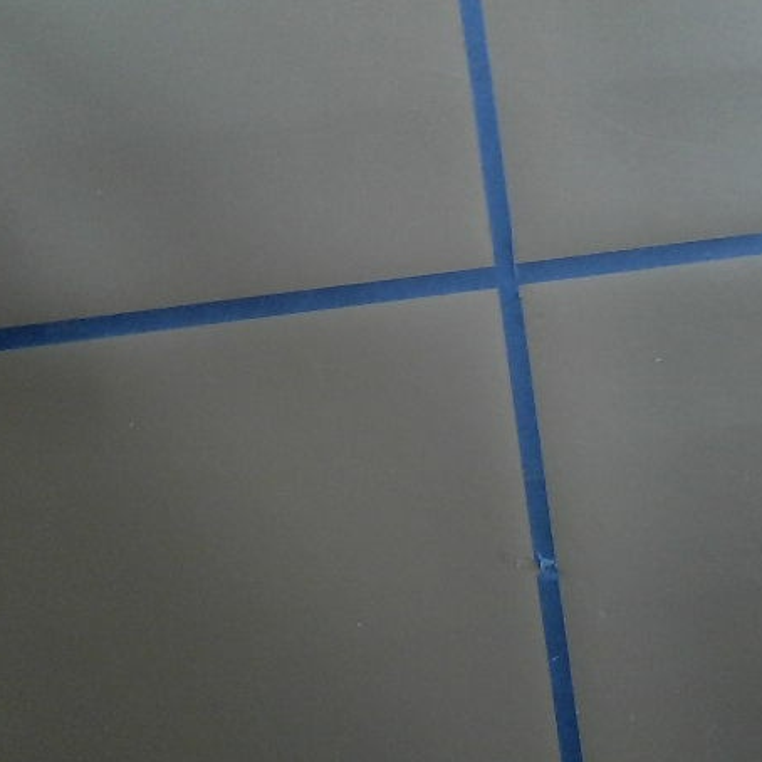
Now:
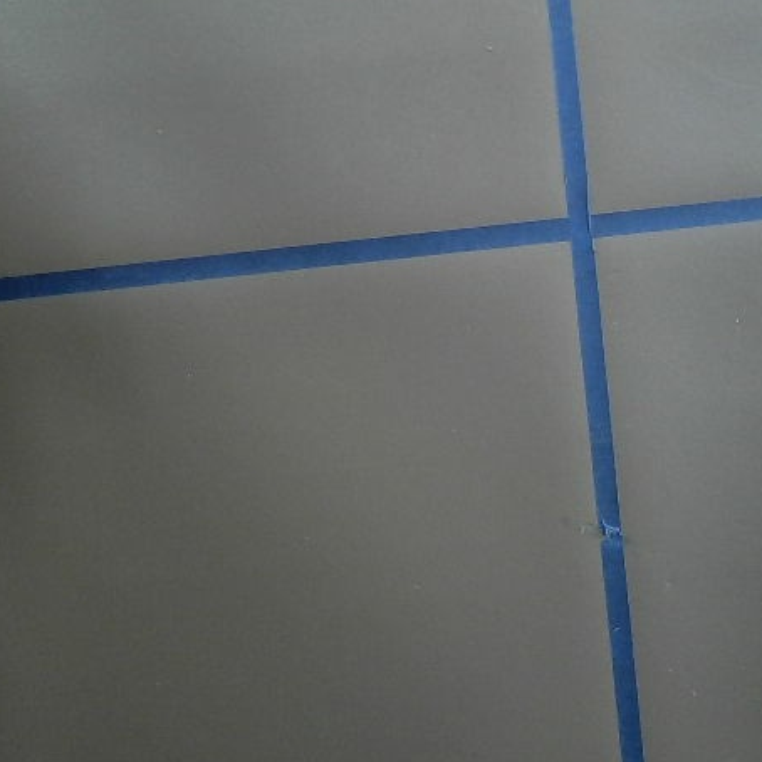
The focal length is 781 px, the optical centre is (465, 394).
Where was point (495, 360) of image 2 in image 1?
[430, 403]
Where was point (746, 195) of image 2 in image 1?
[661, 242]
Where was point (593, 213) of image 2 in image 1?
[518, 262]
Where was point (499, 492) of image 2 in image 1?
[437, 530]
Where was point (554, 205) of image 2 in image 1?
[481, 255]
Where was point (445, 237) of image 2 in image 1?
[378, 287]
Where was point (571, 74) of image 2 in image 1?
[494, 131]
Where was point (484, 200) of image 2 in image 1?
[414, 251]
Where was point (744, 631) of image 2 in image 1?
[676, 656]
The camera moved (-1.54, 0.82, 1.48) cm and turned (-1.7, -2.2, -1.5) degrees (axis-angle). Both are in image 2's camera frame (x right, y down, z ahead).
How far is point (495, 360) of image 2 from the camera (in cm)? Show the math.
In image 1: (430, 403)
Lens distortion: small
Corrected for the turn = (430, 403) rotated by (1.7, 2.2, 1.5) degrees = (460, 379)
Parallax in x = 460 - 495 = -35 px
Pixels from centre = 460 - 465 = -5 px
Depth = (focal length × move right - pixels from centre × move ahead) / parallax = (781 × (-1.54) - (-5) × 1.48) / (-35) = (-1202.74 - (-7.4)) / (-35) = -1195.34 / (-35) = 34.2 cm
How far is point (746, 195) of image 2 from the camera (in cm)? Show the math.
In image 1: (661, 242)
Lens distortion: small
Corrected for the turn = (661, 242) rotated by (1.7, 2.2, 1.5) degrees = (699, 222)
Parallax in x = 699 - 746 = -47 px
Pixels from centre = 699 - 465 = 234 px
Depth = (focal length × move right - pixels from centre × move ahead) / parallax = (781 × (-1.54) - 234 × 1.48) / (-47) = (-1202.74 - 346.32) / (-47) = -1549.06 / (-47) = 33.0 cm
